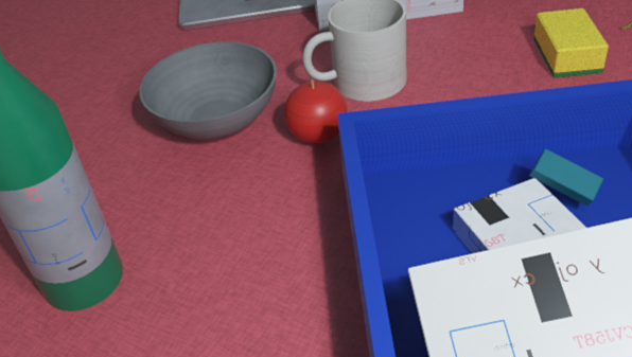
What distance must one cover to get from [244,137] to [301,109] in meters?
0.093

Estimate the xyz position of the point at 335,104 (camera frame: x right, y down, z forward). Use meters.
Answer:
(0.020, -0.077, 0.724)

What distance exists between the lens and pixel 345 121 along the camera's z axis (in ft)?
2.178

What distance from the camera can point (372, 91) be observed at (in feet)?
2.622

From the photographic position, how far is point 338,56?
0.787m

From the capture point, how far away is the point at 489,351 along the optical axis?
462 millimetres

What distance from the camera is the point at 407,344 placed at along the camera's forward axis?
1.847 feet

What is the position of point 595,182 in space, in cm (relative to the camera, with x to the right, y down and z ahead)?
(24.7, 0.3, 63.0)

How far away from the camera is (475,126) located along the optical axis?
679 millimetres

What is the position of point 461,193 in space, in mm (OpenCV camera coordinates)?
(140, 14, 681)

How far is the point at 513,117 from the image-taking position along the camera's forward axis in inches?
26.56

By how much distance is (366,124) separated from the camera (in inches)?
26.31

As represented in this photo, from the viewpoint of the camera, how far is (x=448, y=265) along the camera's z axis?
48.9 centimetres
